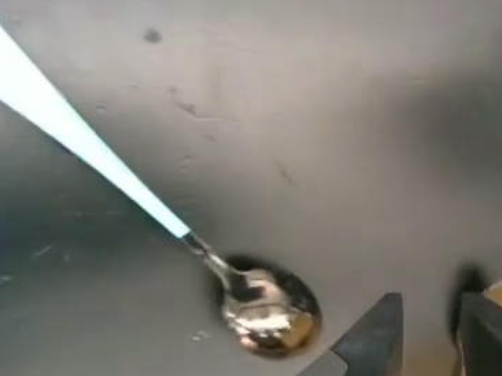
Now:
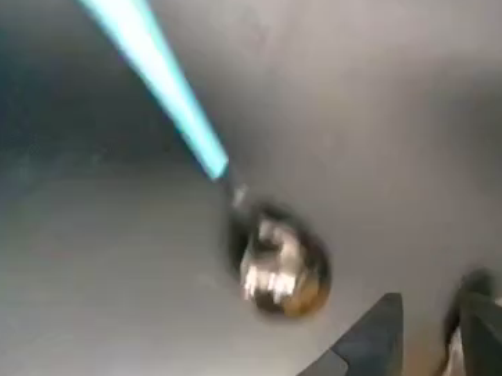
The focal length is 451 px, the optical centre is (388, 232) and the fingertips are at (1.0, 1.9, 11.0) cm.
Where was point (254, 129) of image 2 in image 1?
[207, 192]
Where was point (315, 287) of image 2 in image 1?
[309, 320]
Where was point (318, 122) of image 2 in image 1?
[265, 170]
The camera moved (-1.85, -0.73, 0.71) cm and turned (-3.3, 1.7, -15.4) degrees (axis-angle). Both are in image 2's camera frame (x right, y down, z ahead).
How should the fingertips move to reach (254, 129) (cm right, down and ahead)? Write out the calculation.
Match in image 1: (207, 192)
Lens distortion: small
Corrected for the turn = (207, 192) rotated by (3.3, -1.7, 15.4) degrees = (211, 116)
Parallax in x = 211 - 254 = -43 px
Pixels from centre = 211 - 388 = -177 px
Depth = (focal length * move right - pixels from centre * move ahead) / parallax = (451 * (-1.85) - (-177) * 0.71) / (-43) = (-834.35 - (-125.67)) / (-43) = -708.68 / (-43) = 16.5 cm
Right of the camera = (x - centre x) * depth / focal length = (254 - 388) * 16.5 / 451 = -4.9 cm
Down from the camera = (y - centre y) * depth / focal length = (129 - 232) * 16.5 / 451 = -3.8 cm
Offset = (right, down, depth) - fingertips = (-4.9, -3.8, 16.5) - (1.0, 1.9, 11.0) = (-5.9, -5.7, 5.5) cm
Would closing now pinch that exact spot? no
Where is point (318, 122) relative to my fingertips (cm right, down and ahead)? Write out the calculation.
Match in image 1: (265, 170)
Lens distortion: small
Corrected for the turn = (265, 170) rotated by (3.3, -1.7, 15.4) degrees = (274, 110)
Parallax in x = 274 - 318 = -44 px
Pixels from centre = 274 - 388 = -114 px
Depth = (focal length * move right - pixels from centre * move ahead) / parallax = (451 * (-1.85) - (-114) * 0.71) / (-44) = (-834.35 - (-80.94)) / (-44) = -753.41 / (-44) = 17.1 cm
Right of the camera = (x - centre x) * depth / focal length = (318 - 388) * 17.1 / 451 = -2.7 cm
Down from the camera = (y - centre y) * depth / focal length = (122 - 232) * 17.1 / 451 = -4.2 cm
Offset = (right, down, depth) - fingertips = (-2.7, -4.2, 17.1) - (1.0, 1.9, 11.0) = (-3.7, -6.1, 6.1) cm
Would closing now pinch that exact spot? no
